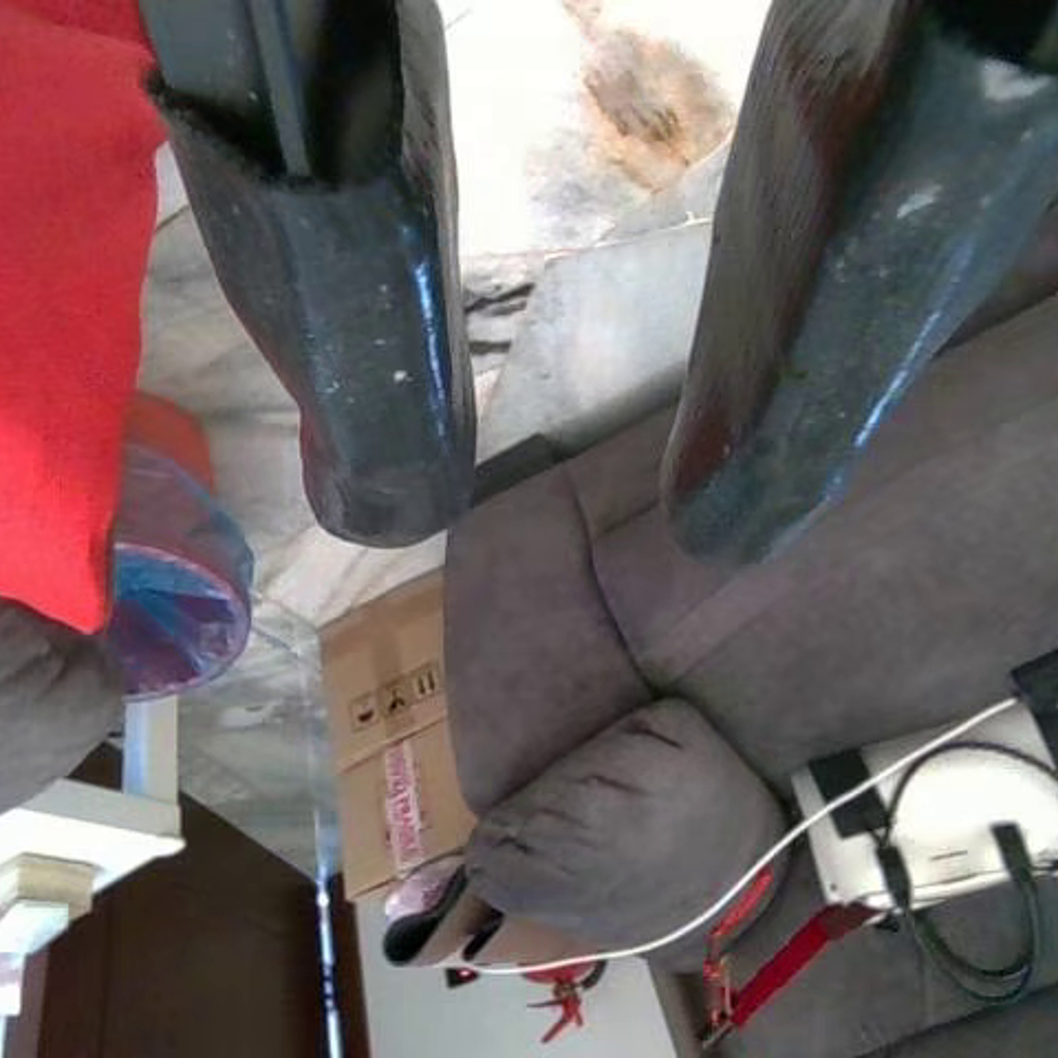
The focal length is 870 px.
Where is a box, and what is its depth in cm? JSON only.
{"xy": [406, 816], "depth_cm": 113.8}
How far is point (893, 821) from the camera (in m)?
0.989
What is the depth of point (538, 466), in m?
1.106
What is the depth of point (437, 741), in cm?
116.2
